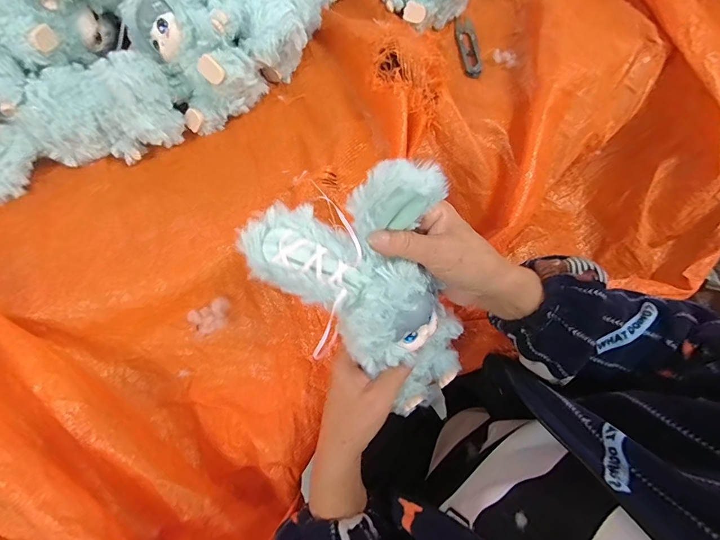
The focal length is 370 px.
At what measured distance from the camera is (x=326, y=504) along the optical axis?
0.294 m

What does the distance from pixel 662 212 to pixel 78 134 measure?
718 mm

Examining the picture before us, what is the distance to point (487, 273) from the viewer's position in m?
0.280

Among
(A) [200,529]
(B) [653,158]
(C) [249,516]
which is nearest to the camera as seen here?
(A) [200,529]

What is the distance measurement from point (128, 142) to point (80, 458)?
0.310m

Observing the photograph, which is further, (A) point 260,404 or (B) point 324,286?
(A) point 260,404

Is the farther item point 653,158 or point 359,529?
point 653,158

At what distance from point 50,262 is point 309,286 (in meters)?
0.283

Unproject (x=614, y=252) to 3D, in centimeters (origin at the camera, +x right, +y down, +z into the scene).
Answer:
(36.6, -2.5, 53.8)

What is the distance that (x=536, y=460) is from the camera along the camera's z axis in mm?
294

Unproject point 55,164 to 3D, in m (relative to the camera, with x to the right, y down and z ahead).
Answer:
(-0.329, -0.114, 0.404)

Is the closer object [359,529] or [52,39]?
[359,529]

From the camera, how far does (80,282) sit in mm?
359

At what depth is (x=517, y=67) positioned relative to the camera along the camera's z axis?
0.450 metres

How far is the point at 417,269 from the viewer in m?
0.286

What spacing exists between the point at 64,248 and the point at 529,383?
1.516 feet

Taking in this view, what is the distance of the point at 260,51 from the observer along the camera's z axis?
0.386 metres

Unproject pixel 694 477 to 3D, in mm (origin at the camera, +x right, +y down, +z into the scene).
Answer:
(196, 121, 219)

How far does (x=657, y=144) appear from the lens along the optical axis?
51.6cm

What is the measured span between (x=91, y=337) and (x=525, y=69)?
0.557 metres

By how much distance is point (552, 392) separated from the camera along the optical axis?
30.3 cm

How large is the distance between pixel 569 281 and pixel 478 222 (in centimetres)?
15.5

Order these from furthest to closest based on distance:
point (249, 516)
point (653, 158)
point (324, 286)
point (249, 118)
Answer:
point (653, 158), point (249, 118), point (249, 516), point (324, 286)
